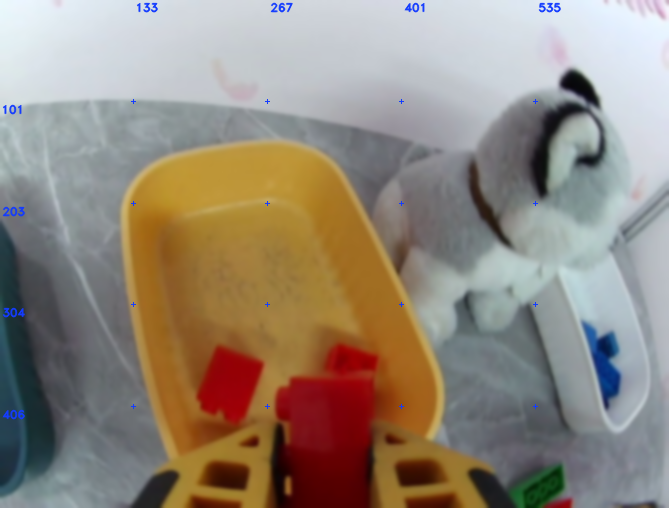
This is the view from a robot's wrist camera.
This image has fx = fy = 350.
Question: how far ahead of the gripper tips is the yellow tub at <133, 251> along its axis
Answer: 0.117 meters

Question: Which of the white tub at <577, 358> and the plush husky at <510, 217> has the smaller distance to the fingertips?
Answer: the plush husky

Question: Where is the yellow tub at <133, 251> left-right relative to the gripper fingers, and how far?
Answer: left: 0.120 meters

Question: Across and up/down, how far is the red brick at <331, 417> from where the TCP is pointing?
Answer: left: 0.001 meters, up: 0.020 meters

